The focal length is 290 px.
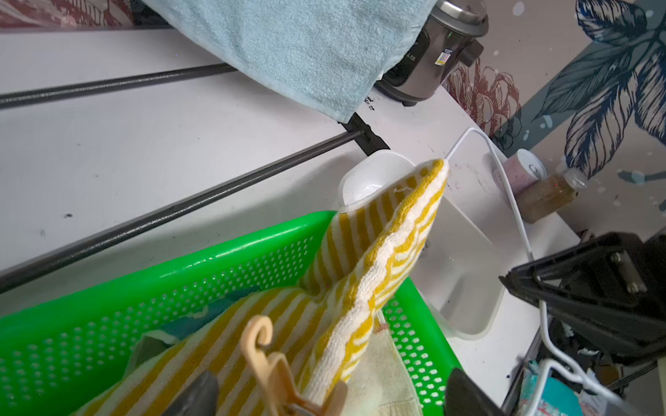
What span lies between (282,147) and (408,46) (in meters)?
0.212

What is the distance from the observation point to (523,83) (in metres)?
0.672

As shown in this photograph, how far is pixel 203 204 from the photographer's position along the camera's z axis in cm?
33.8

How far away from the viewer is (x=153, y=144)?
357 millimetres

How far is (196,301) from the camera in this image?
0.236 meters

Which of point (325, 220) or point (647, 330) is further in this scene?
point (325, 220)

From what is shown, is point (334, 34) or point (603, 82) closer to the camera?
point (334, 34)

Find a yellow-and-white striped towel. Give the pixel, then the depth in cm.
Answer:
[369,279], 17.6 cm

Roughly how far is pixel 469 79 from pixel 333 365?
2.656ft

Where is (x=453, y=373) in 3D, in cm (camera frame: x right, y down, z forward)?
(3.8, 4.9, 9.0)

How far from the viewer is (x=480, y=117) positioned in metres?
0.772

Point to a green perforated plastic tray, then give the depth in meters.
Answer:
[56, 322], 0.168 meters

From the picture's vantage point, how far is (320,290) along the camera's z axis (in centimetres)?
26.9

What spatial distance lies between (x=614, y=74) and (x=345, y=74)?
555 millimetres

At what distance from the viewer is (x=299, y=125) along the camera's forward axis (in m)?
0.475

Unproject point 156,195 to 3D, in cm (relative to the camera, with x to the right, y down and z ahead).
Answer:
(-20.2, -1.3, 32.6)

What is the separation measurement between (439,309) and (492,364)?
9.8 cm

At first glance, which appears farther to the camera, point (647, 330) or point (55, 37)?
point (55, 37)

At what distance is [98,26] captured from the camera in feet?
1.455
